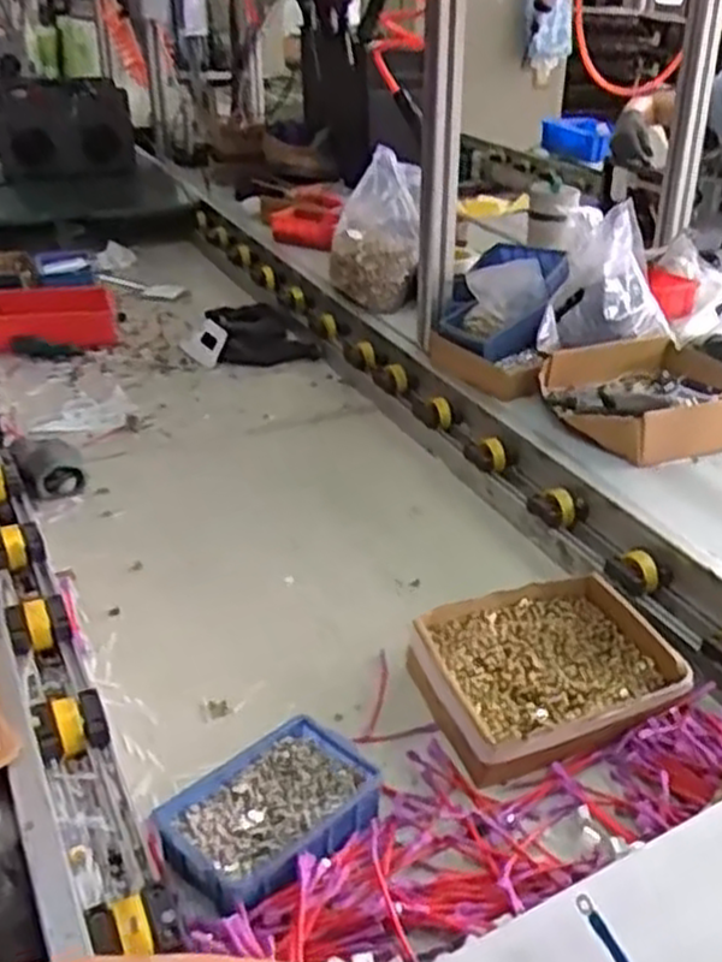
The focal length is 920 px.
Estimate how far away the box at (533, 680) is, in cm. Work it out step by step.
Edge pixels: (435, 724), (663, 637)
True size ≈ 22.8 cm
Size in the image = √((663 - 435)² + (724 - 637)²) = 244 px
Distance = focal length × true size / size in the image = 920 × 22.8 / 244 = 86.0 cm
